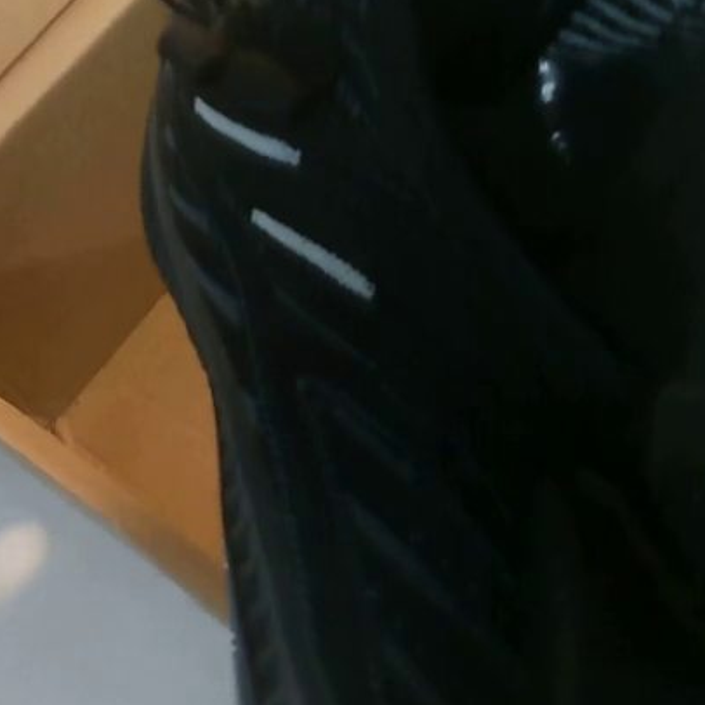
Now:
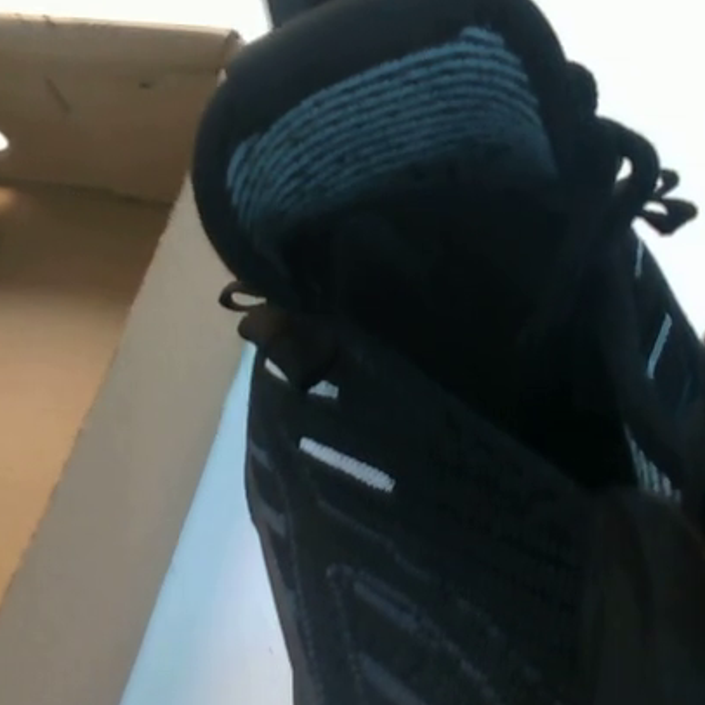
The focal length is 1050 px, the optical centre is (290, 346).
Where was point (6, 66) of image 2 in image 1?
out of view
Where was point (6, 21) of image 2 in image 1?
out of view
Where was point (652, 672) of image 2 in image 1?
on the gripper
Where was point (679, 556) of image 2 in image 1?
on the gripper
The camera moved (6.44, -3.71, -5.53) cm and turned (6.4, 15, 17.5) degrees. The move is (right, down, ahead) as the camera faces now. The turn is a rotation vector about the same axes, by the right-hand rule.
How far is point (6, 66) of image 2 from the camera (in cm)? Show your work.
Same point in image 1: out of view, so can't triangulate
Estimated depth ≈ 47.6 cm
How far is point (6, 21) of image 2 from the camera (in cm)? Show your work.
Same point in image 1: out of view, so can't triangulate
Estimated depth ≈ 44.8 cm
